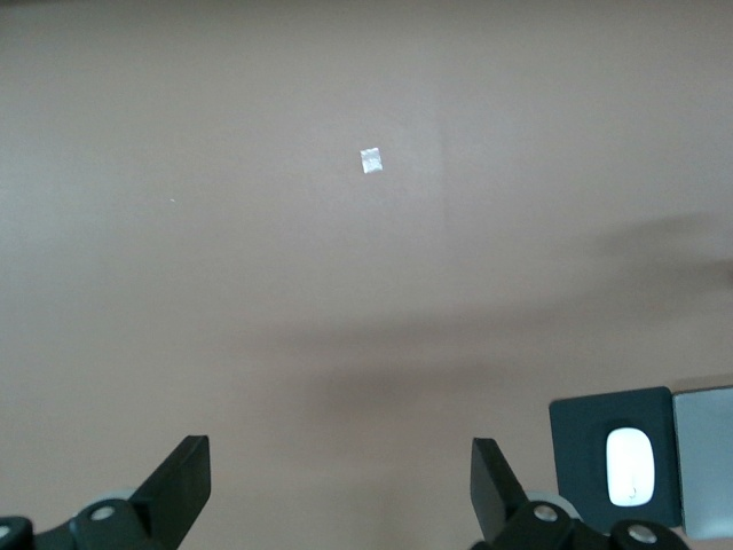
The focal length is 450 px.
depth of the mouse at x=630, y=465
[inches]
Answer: 23.6in
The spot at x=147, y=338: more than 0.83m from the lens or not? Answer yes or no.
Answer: no
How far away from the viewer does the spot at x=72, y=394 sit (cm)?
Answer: 65.6cm
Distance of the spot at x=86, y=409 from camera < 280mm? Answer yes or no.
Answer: no
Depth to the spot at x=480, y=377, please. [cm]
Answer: 61.2cm
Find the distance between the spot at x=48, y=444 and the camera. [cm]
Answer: 66.9cm
